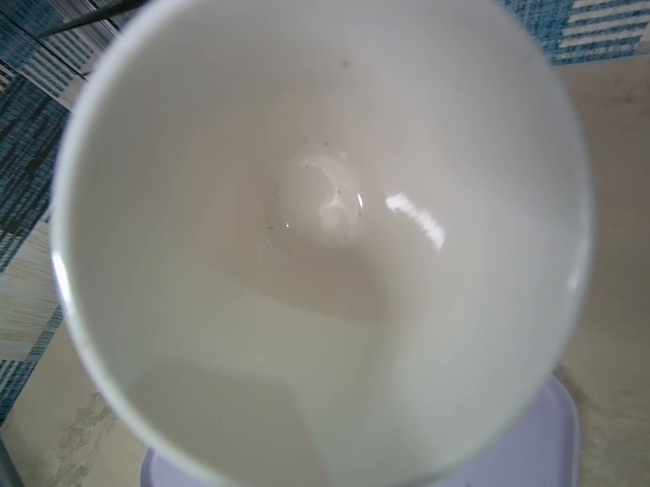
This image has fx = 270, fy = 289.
Given point x=291, y=468 and point x=14, y=46, the farther one from the lens is point x=14, y=46.
When point x=597, y=428 and point x=37, y=292 are compared by camera distance, the farther is point x=37, y=292.
Point x=18, y=412 has a depth from the camera of forty-five centimetres.
A string stretched from point x=291, y=468 to point x=18, y=412 would measure seventy-one centimetres.
The scene depth at point x=628, y=438 is twenty-one centimetres.
The distance between the lens and point x=469, y=467 is twenty-three centimetres.
